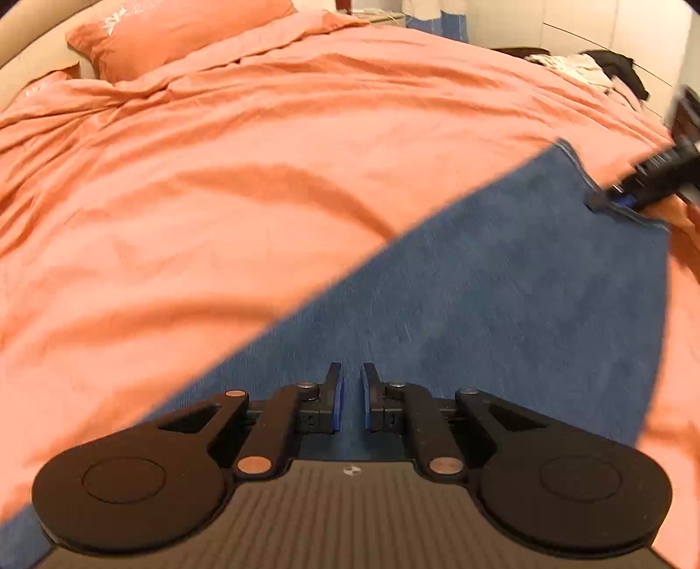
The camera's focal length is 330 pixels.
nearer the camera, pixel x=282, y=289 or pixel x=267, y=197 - pixel x=282, y=289
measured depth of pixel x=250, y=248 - 23.6 centimeters
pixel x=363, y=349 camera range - 16.9 centimeters
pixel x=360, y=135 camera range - 30.4 centimeters
